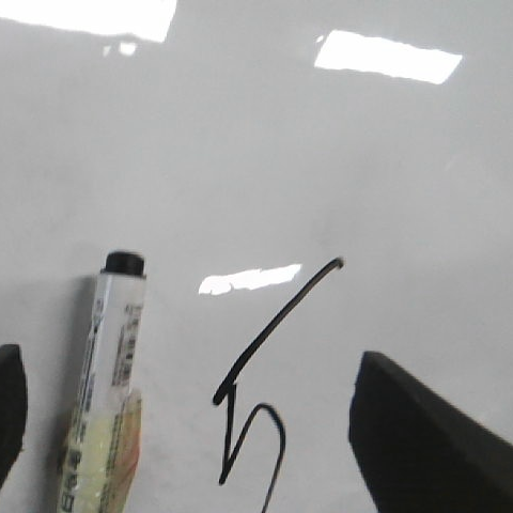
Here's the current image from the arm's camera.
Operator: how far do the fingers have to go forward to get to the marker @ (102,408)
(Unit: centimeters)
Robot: approx. 4.6 centimeters
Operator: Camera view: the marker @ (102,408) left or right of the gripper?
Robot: left
